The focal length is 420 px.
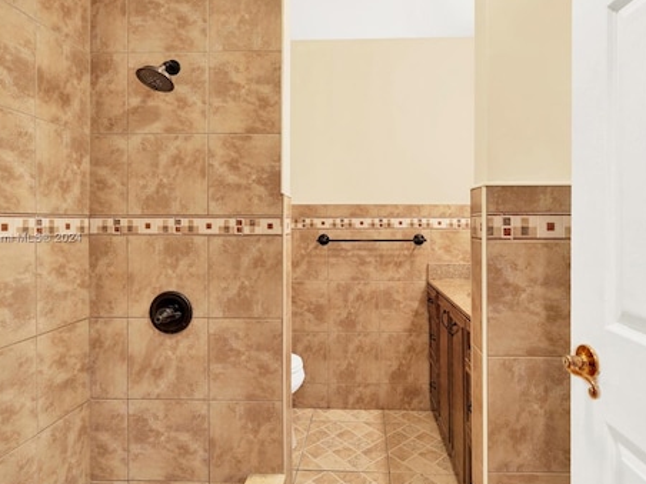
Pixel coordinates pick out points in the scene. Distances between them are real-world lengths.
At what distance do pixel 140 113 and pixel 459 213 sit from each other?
6.83 ft

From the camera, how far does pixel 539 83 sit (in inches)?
52.0

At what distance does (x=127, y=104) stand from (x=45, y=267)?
28.1 inches

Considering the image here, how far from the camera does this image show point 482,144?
1.39 meters

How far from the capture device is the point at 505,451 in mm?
1355

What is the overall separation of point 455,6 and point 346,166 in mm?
1215

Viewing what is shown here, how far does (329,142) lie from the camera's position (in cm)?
303

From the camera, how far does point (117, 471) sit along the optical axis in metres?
1.83

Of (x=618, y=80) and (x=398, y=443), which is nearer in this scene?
(x=618, y=80)

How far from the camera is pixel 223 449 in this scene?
1.78 metres

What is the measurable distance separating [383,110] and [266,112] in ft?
4.87

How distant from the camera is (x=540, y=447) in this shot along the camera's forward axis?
1.34 m

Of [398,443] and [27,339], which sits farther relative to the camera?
[398,443]

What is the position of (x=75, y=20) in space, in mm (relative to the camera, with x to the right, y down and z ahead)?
(-959, -865, 1716)

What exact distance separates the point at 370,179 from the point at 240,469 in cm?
198

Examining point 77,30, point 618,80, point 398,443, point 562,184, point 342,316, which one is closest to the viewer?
point 618,80

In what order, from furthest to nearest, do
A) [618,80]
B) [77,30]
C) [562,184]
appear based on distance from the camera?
[77,30]
[562,184]
[618,80]

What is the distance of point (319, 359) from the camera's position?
9.77ft

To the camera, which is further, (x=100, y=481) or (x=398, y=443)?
(x=398, y=443)

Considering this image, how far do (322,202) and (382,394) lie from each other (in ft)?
4.68

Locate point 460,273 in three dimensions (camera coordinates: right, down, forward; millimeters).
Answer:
(968, 218, 2863)

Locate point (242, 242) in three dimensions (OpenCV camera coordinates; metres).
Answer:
(-0.33, 0.00, 1.77)

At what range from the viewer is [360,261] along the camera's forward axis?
9.72 feet
